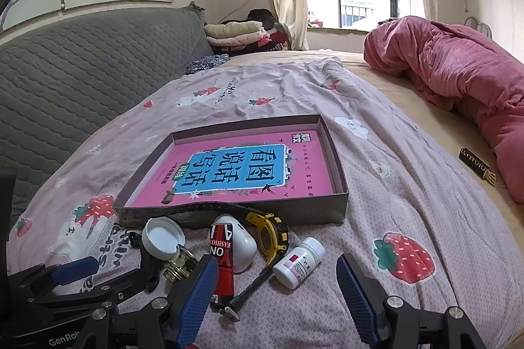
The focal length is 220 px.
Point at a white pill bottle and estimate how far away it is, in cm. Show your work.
Location: (302, 259)
Endpoints: (289, 251), (310, 272)
Size in pixels = √((310 - 289)² + (272 - 251)²) = 30 px
Actual size ≈ 2.7 cm
Distance = focal length · actual size / size in pixels = 220 · 2.7 / 30 = 19.8 cm
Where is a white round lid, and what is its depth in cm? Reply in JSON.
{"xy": [162, 236], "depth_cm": 22.1}
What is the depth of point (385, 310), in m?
0.071
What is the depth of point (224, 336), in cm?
16.3
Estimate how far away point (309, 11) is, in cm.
241.2
